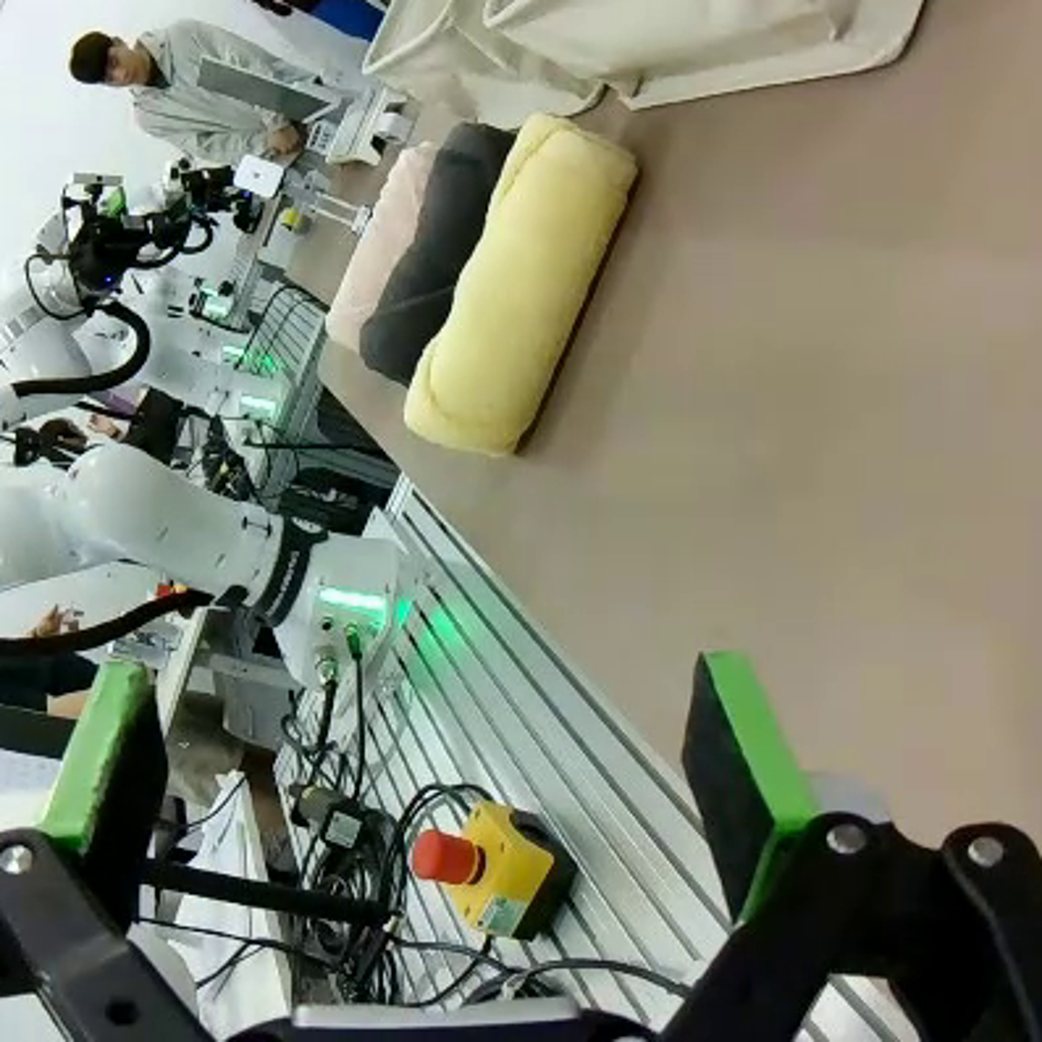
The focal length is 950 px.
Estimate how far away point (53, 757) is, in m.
1.24
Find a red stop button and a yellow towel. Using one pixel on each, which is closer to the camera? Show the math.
Red stop button: at (481, 864), depth ≈ 62.1 cm
Yellow towel: at (518, 284), depth ≈ 55.9 cm
Compare the depths: 55.9 < 62.1
Answer: yellow towel
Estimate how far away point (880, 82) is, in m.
0.39
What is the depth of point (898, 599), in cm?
29.8
